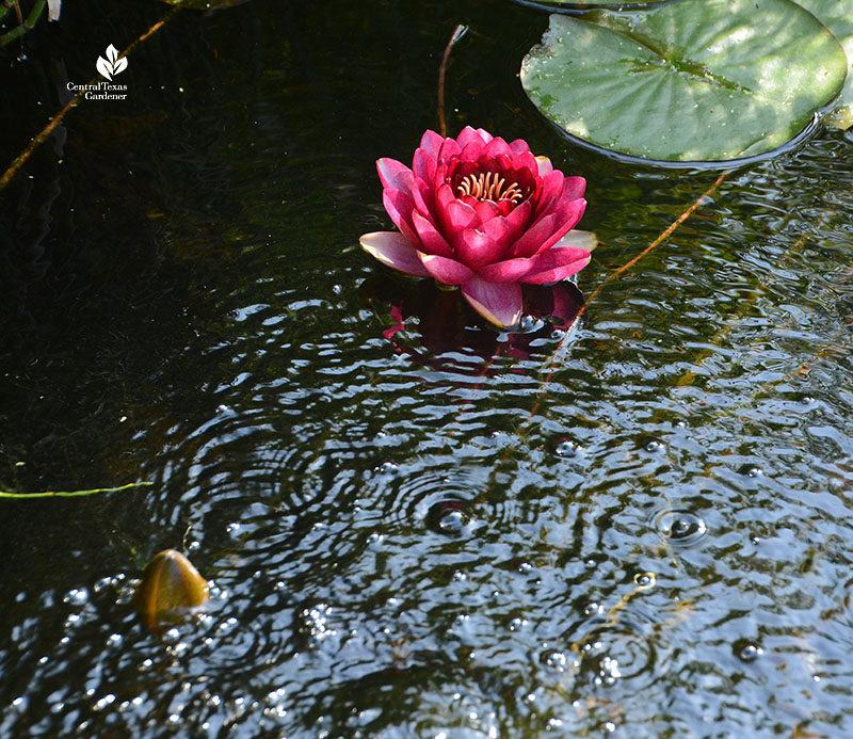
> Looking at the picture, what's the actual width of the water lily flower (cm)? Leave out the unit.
12.0
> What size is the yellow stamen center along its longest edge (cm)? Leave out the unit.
3.7
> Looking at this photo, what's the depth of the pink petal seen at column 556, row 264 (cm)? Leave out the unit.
71.0
